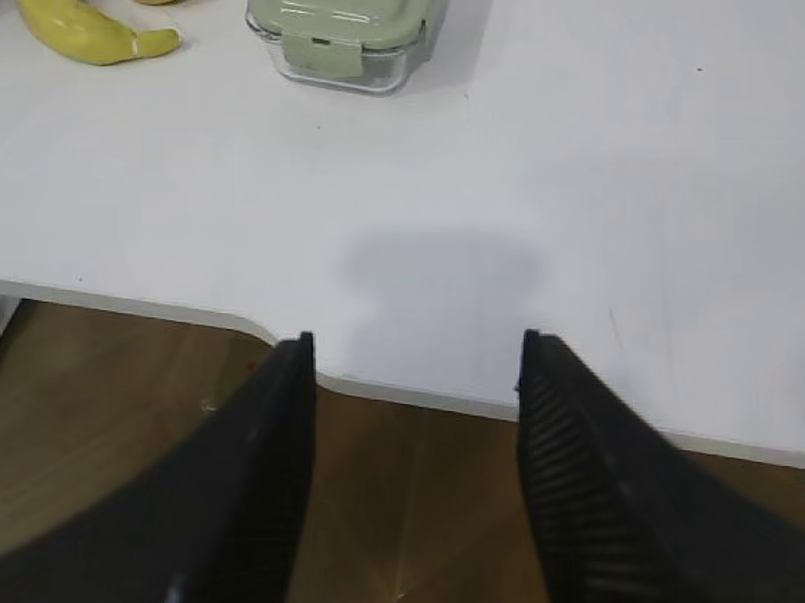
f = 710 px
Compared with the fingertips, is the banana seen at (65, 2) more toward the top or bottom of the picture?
The banana seen at (65, 2) is closer to the top edge than the fingertips.
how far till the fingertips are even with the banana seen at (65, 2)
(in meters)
It's 0.347 meters.
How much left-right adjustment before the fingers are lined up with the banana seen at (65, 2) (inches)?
Around 7.9 inches left.
